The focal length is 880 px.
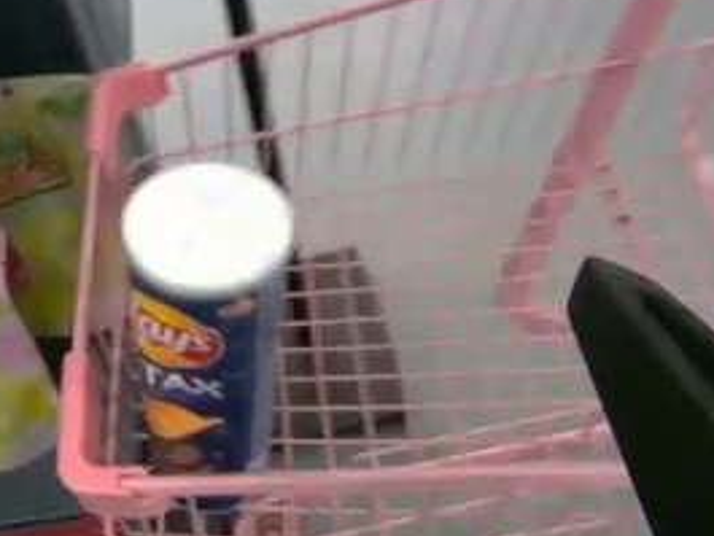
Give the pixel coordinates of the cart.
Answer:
(435,6)

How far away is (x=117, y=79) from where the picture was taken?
1.865 ft

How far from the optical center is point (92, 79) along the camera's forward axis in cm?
63.5

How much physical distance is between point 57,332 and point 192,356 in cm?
34.3

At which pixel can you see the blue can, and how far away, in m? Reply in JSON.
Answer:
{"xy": [198, 356], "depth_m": 0.387}

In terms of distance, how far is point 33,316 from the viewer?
2.233 ft

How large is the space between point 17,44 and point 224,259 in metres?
0.37

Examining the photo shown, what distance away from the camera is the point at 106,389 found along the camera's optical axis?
470mm

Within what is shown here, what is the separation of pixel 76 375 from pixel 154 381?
4.6cm

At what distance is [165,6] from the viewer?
1.94 m

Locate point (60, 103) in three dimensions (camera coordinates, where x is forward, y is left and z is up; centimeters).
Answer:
(61.9, 20.9, 11.8)

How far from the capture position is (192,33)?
188.1cm

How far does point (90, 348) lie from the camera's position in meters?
0.46

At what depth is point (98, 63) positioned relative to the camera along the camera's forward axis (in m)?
0.69

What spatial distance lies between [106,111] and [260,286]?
25.6 cm

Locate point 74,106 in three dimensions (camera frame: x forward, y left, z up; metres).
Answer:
(0.618, 0.199, 0.115)
